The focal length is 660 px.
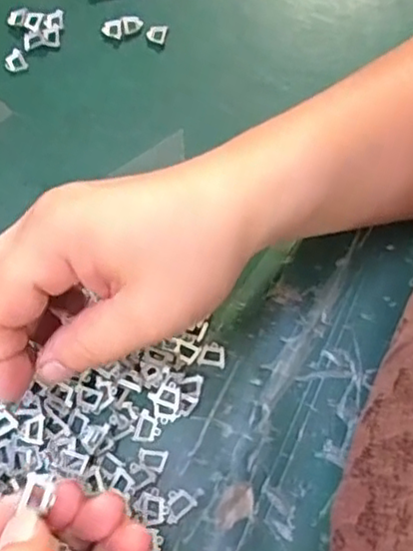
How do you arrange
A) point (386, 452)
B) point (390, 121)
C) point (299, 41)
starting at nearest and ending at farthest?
point (386, 452)
point (390, 121)
point (299, 41)

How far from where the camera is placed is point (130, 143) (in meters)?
0.356

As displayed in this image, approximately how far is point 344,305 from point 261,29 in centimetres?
17.4

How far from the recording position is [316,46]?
0.375 metres

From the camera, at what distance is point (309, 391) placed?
29.8 cm

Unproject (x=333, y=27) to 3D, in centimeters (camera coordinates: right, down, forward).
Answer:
(7.4, -14.5, 37.9)

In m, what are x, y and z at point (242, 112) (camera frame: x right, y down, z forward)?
(0.020, -0.091, 0.365)

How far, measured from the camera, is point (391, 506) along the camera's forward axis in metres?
0.214

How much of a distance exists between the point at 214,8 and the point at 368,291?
191mm

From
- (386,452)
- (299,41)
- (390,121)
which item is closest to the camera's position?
(386,452)

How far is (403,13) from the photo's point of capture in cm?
38.7

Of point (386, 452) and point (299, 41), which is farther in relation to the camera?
point (299, 41)

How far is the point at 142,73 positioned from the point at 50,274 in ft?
0.617

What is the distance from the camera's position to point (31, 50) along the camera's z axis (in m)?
0.373

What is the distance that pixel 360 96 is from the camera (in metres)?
0.267

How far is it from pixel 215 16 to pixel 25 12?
0.365 ft

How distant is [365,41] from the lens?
1.236ft

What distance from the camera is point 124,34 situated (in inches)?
14.81

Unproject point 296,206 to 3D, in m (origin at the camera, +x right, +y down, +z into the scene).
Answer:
(0.033, -0.026, 0.241)

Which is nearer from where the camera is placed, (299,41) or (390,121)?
(390,121)

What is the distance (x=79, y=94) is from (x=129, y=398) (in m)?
0.173

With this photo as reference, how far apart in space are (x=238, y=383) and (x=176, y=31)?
8.14 inches
